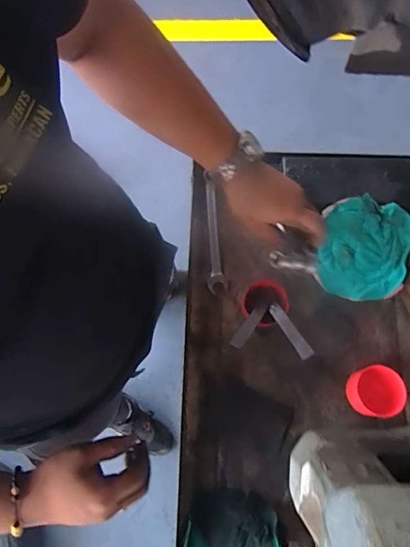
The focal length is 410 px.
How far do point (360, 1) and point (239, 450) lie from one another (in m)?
0.535

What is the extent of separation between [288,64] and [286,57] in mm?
31

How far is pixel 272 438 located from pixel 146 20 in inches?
21.48

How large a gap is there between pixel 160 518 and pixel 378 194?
44.56 inches

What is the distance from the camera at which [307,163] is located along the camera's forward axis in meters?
0.648

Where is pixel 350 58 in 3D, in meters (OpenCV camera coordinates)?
(0.108, -0.159, 0.298)

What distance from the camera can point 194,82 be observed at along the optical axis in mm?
453

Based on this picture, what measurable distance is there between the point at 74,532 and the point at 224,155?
1.323 metres

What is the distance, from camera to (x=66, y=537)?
128.9 cm

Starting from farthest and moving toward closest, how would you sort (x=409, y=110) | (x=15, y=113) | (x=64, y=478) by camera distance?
(x=409, y=110) → (x=64, y=478) → (x=15, y=113)

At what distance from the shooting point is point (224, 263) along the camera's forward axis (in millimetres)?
644

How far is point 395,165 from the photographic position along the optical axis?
0.653 m

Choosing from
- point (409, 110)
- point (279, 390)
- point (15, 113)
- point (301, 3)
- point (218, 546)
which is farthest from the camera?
point (409, 110)

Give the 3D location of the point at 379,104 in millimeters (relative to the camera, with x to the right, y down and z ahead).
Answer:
(723, -704, 1679)

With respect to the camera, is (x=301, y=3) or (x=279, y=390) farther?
(x=279, y=390)

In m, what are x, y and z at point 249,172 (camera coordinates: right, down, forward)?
(0.052, -0.119, 0.478)

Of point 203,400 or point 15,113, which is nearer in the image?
point 15,113

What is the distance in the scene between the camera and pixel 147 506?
1263 millimetres

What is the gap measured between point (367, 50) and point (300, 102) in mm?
1631

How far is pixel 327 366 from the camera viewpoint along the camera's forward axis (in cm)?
61.1

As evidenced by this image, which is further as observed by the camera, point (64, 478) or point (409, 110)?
point (409, 110)

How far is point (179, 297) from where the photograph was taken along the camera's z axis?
148.3 cm

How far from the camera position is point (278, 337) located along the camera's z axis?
628 mm
